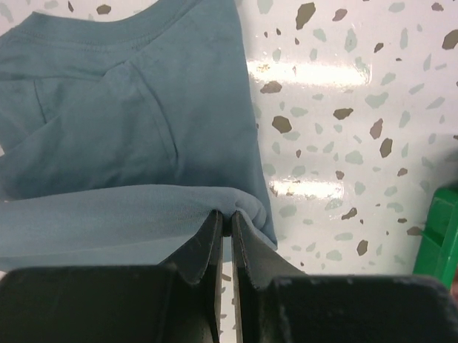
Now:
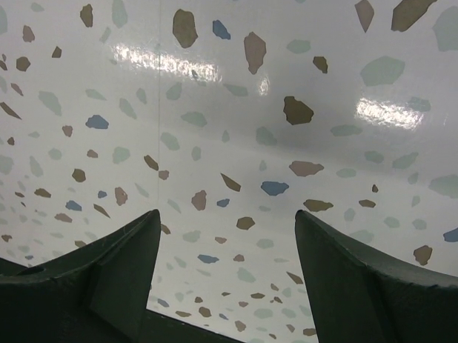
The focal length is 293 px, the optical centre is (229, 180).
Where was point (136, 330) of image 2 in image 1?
on the gripper
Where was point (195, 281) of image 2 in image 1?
out of view
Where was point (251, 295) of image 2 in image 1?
out of view
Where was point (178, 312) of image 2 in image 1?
out of view
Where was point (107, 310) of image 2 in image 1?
on the gripper
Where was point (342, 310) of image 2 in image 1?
on the gripper
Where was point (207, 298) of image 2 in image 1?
out of view
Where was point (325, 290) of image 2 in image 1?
on the gripper
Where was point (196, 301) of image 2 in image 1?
out of view
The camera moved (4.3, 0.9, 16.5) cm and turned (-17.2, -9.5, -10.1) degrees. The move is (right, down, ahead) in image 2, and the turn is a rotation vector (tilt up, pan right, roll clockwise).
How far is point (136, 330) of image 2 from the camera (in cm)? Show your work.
In image 1: it moves with the camera, so can't triangulate
Depth ~ 11.0 cm
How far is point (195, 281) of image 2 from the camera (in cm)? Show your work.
In image 1: out of view, so can't triangulate
Depth ~ 28.9 cm
